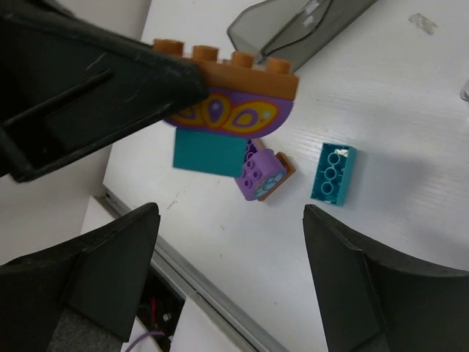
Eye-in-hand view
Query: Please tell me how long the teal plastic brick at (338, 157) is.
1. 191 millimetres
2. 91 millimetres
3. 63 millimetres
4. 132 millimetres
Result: 3
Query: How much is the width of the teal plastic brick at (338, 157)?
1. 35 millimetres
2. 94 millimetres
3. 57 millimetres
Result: 1
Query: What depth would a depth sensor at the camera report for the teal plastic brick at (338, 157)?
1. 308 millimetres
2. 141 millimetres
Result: 1
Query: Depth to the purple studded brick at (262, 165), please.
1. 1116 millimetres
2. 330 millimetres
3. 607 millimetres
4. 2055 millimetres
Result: 2
